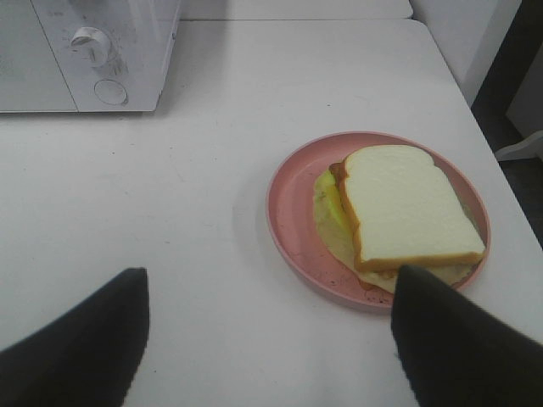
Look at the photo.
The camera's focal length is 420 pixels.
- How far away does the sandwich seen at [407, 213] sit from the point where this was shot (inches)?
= 14.8
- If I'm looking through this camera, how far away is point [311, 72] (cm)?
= 60.0
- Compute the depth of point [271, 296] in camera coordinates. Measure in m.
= 0.379
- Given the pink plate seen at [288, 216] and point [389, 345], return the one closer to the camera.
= point [389, 345]
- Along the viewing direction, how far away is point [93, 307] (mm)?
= 92
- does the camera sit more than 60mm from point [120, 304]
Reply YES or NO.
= YES.
